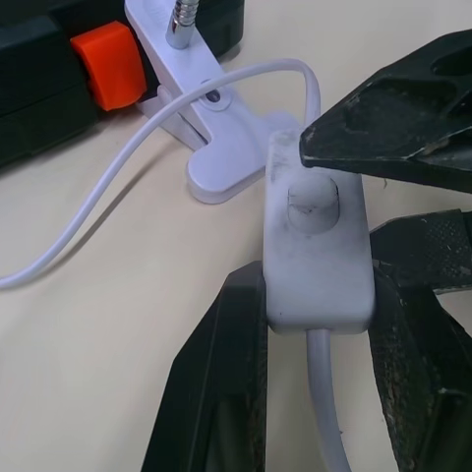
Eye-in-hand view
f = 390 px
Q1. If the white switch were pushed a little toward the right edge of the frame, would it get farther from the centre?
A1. Yes.

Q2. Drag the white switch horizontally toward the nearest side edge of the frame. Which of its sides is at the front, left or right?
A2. Right.

